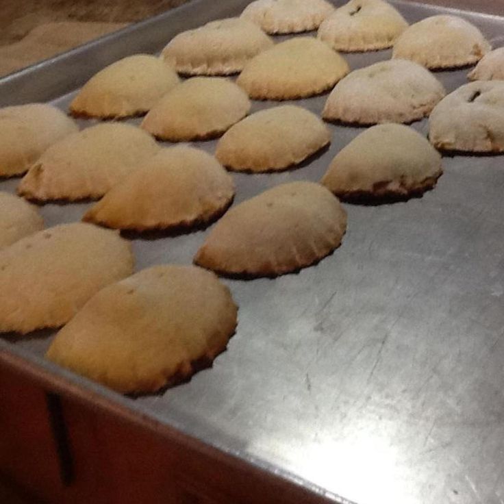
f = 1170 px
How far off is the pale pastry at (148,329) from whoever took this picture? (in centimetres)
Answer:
59.2 cm
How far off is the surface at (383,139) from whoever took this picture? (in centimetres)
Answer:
72.3 cm
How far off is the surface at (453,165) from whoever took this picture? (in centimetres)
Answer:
73.4 cm
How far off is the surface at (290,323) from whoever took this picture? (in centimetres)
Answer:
61.8 cm
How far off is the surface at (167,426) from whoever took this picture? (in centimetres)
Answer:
51.0 cm
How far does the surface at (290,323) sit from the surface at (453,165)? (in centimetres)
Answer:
18.2 cm
